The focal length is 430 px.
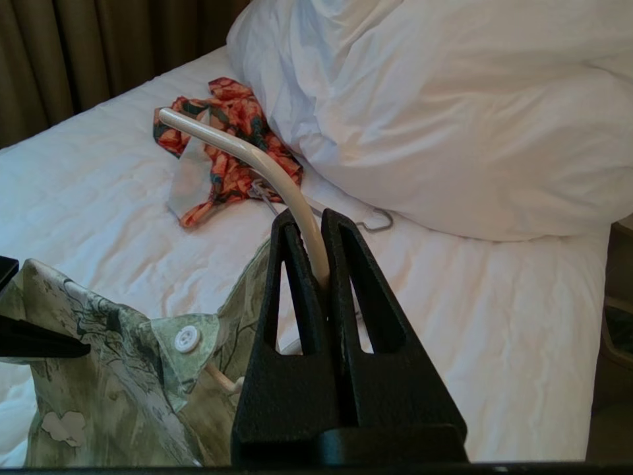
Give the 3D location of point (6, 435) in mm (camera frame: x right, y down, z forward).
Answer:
(-386, 247, 489)

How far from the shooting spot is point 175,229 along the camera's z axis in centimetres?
77.4

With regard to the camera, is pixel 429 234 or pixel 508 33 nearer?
pixel 508 33

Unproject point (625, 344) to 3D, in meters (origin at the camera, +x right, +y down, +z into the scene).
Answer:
(0.834, 0.291, 1.200)

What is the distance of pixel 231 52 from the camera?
3.779 feet

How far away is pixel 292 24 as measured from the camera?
92.5 centimetres

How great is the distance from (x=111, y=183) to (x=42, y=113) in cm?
92.4

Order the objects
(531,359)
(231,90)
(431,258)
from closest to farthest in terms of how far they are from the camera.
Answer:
(531,359)
(431,258)
(231,90)

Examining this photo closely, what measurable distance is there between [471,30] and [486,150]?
0.698 feet

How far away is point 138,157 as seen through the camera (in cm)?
88.6

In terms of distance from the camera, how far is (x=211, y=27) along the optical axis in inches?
72.66

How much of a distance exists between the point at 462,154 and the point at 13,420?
0.814 metres

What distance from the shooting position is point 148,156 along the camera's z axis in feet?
2.934

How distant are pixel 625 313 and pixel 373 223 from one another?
2.957 feet

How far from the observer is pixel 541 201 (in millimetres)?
860

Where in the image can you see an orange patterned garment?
(229, 152)

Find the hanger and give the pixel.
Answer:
(261,169)

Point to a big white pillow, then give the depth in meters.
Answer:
(452, 119), 0.782 meters

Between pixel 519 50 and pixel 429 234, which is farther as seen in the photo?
pixel 429 234

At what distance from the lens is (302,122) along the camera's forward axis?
34.26 inches
